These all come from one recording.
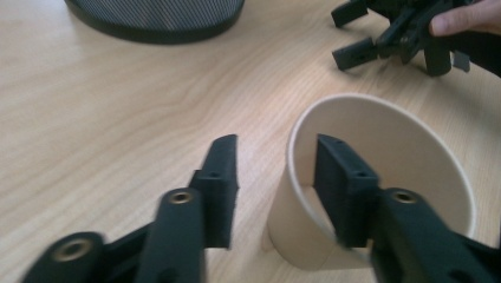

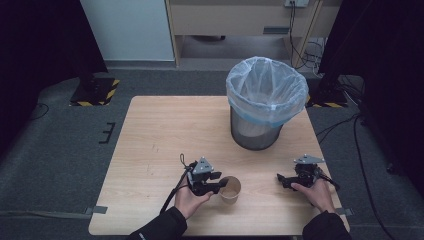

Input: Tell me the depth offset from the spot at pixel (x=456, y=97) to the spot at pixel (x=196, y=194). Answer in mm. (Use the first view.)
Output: -231
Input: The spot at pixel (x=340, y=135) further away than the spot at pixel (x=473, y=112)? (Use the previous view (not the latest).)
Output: No
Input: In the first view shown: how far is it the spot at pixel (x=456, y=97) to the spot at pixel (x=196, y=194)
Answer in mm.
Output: 355
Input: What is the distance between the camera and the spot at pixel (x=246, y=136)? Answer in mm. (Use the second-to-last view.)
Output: 200
